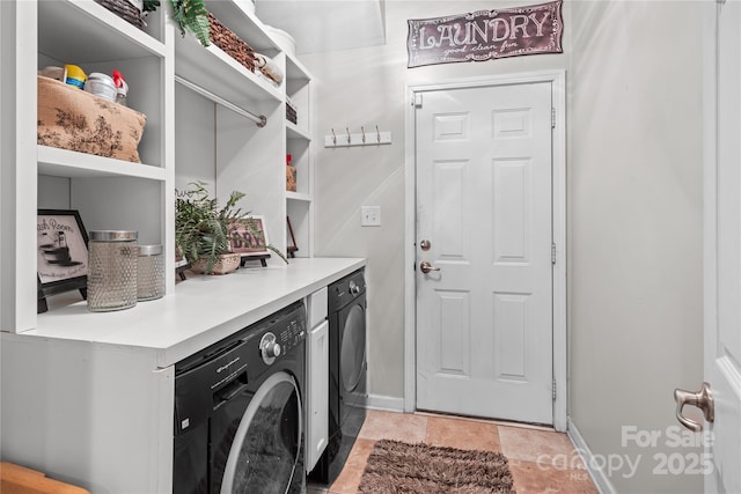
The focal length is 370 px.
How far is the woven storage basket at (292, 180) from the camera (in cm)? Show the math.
Edges: (291, 165), (291, 191)
Real span ≈ 16.0 cm
Apparent span = 191 - 165 = 26 px
Depth = focal length * real span / apparent span = 370 * 16.0 / 26 = 227.7 cm
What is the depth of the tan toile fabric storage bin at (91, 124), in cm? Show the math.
Edges: (36, 109), (144, 130)
Real span ≈ 28.8 cm
Apparent span = sqrt((144 - 36)^2 + (130 - 109)^2) = 110 px
Depth = focal length * real span / apparent span = 370 * 28.8 / 110 = 96.9 cm
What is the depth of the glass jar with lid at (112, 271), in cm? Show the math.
Edges: (112, 230), (110, 311)
Real span ≈ 21.0 cm
Apparent span = sqrt((112 - 110)^2 + (311 - 230)^2) = 81 px
Depth = focal length * real span / apparent span = 370 * 21.0 / 81 = 95.9 cm
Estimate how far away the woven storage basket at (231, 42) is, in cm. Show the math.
Edges: (208, 13), (253, 72)
Real span ≈ 31.6 cm
Apparent span = sqrt((253 - 208)^2 + (72 - 13)^2) = 74 px
Depth = focal length * real span / apparent span = 370 * 31.6 / 74 = 158.0 cm
